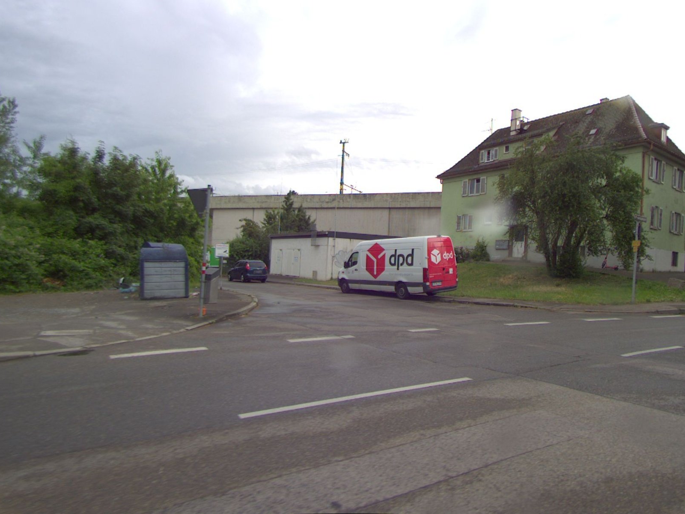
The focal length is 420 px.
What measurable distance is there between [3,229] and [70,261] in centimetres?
307

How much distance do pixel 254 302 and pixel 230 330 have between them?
5.17 metres

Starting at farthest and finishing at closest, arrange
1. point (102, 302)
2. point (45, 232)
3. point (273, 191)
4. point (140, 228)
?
point (273, 191), point (140, 228), point (45, 232), point (102, 302)

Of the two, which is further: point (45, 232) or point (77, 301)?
point (45, 232)

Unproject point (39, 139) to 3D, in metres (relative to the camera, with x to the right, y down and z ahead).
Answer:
(-18.71, -6.97, 26.47)

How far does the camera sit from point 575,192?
19.5 m

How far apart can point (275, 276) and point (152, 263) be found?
17213 millimetres

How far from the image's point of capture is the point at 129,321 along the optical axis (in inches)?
362

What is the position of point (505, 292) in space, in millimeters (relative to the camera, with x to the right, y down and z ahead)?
(6846, 1432, 17532)

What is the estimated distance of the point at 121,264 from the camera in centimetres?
1930

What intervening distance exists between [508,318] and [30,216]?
20556mm

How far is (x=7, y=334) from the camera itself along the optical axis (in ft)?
23.7

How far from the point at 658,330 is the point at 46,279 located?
19.7 metres

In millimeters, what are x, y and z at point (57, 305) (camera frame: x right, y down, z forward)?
(-8007, 1301, 12014)

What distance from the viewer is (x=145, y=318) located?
376 inches

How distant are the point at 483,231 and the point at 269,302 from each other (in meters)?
24.8

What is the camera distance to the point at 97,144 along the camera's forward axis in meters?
20.1

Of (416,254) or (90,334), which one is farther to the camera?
(416,254)

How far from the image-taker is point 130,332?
330 inches

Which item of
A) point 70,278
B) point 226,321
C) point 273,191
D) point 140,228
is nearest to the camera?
point 226,321

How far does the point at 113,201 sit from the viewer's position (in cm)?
2071

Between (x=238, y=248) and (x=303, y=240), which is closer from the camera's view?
(x=303, y=240)

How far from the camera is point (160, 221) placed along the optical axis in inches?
969
